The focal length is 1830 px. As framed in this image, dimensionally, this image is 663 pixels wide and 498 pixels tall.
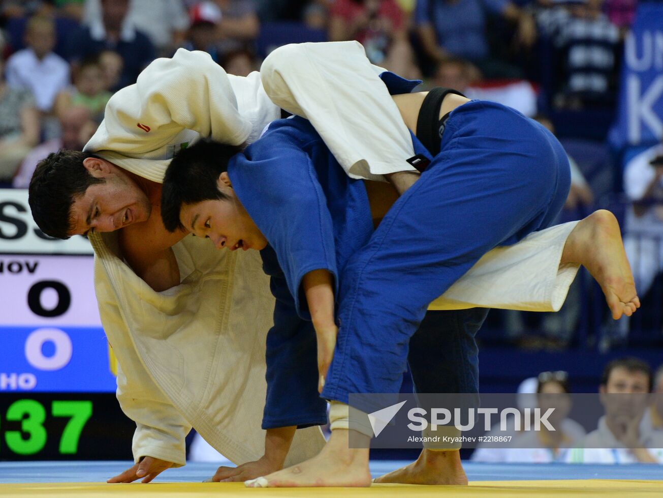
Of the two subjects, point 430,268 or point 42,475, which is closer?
point 430,268

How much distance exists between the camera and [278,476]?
3.25 meters

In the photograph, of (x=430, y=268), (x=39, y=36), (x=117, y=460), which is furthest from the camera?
(x=39, y=36)

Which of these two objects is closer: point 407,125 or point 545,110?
point 407,125

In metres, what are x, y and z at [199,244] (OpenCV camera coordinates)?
(-0.34, -0.01, 4.67)

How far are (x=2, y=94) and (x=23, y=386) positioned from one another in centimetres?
415

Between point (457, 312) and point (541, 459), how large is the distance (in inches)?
99.8

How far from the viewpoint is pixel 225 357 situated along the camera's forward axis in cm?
459

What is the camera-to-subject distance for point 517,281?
3701 mm

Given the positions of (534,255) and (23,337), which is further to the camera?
(23,337)

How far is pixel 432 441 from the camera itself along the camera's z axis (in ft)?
13.9

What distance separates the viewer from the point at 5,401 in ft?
20.3

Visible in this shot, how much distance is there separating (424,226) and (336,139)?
27 centimetres

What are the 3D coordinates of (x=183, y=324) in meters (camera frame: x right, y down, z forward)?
(-0.37, 0.19, 4.62)

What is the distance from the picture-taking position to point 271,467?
162 inches

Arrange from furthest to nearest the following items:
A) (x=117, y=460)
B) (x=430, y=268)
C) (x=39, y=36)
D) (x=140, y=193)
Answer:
1. (x=39, y=36)
2. (x=117, y=460)
3. (x=140, y=193)
4. (x=430, y=268)

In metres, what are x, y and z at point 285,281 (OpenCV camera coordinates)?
(-0.10, 0.07, 4.08)

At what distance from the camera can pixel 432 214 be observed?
11.6ft

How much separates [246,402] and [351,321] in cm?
129

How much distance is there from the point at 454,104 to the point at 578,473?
5.51 feet

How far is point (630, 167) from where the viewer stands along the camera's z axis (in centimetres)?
1052

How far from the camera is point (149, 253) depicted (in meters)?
4.54

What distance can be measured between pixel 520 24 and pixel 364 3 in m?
1.08
